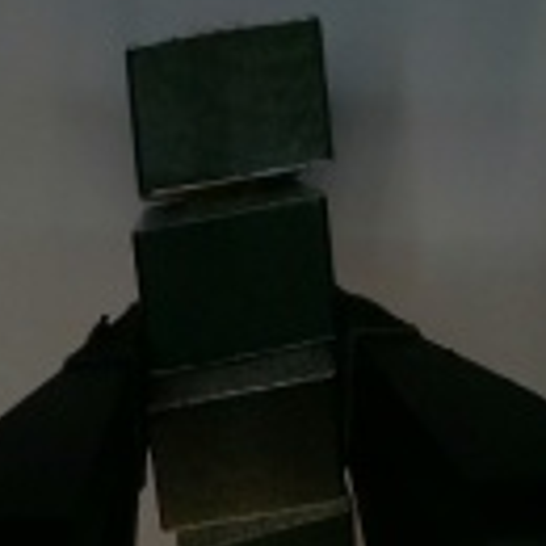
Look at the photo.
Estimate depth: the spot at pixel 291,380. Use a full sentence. The spot at pixel 291,380 has a depth from the camera of 11 centimeters.
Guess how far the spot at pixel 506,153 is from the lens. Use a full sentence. Relative to the camera, the spot at pixel 506,153 sits at a depth of 17 centimeters.
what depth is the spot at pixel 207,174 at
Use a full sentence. Along the camera's viewing axis, the spot at pixel 207,174 is 13 centimeters out.
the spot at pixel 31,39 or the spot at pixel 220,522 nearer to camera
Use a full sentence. In the comparison between the spot at pixel 31,39 and the spot at pixel 220,522, the closer to the camera is the spot at pixel 220,522.
